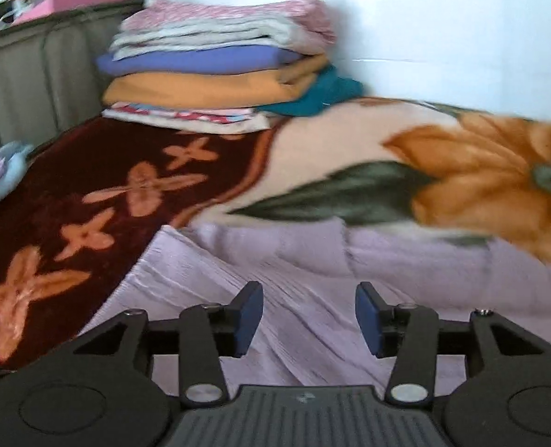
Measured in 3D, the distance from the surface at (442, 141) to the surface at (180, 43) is 50.8 cm.
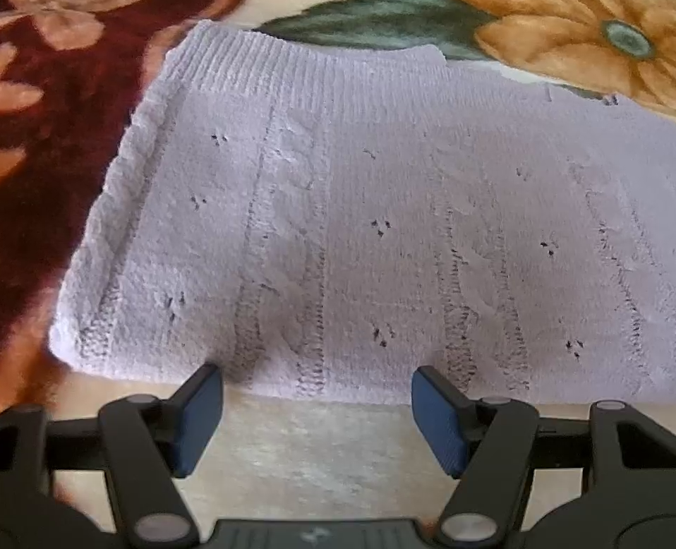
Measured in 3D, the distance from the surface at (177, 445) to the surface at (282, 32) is 33.9 cm.
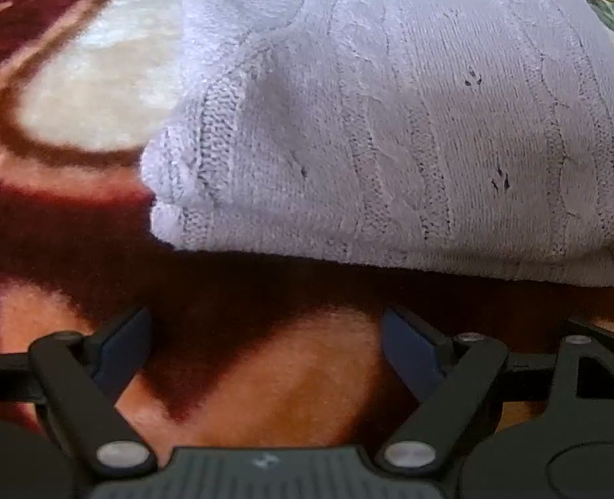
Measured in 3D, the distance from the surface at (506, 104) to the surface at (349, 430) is 13.3 cm.
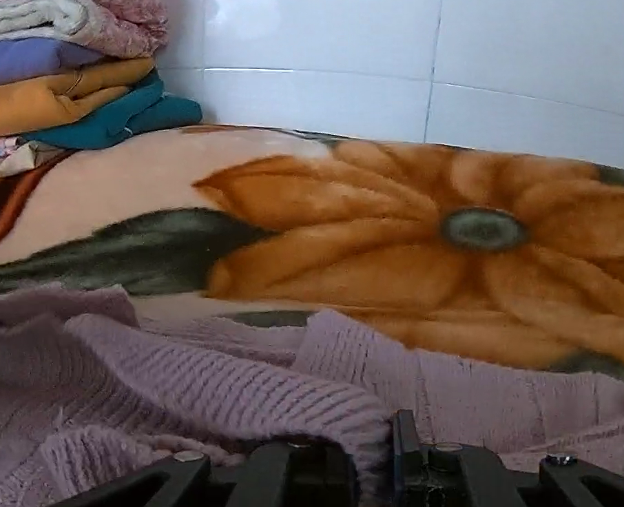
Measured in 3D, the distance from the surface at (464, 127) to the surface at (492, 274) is 39.8 cm.
